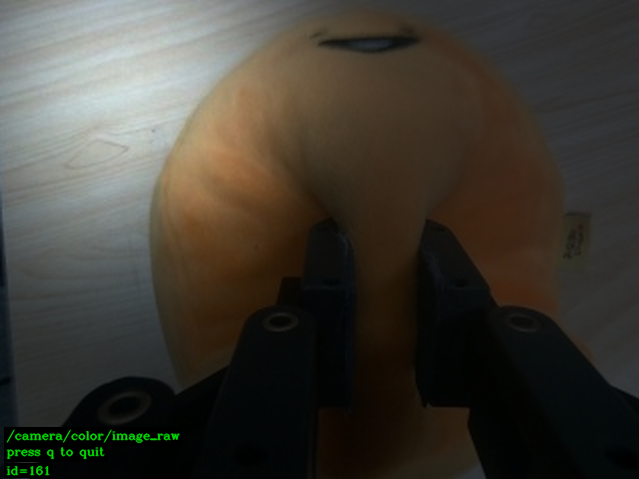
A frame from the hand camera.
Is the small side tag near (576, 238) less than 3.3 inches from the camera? No.
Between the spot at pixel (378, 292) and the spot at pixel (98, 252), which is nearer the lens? The spot at pixel (378, 292).
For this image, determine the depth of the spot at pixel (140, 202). 8.5 inches.
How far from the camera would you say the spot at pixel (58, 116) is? 9.5 inches.
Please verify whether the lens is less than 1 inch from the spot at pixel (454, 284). No.
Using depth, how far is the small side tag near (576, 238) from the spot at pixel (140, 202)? 8.2 inches.
